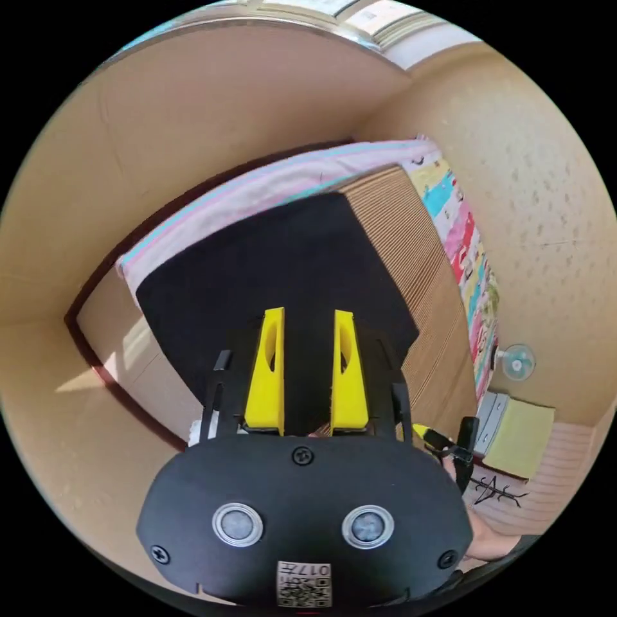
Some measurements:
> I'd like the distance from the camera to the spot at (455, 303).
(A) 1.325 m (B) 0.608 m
B
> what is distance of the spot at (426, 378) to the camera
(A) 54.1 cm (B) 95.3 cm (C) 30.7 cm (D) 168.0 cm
A
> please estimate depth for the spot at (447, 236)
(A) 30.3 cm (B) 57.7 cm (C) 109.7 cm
B
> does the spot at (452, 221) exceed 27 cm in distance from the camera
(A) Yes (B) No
A
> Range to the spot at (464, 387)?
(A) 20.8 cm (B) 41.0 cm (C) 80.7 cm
C
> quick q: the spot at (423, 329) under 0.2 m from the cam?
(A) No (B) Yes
A
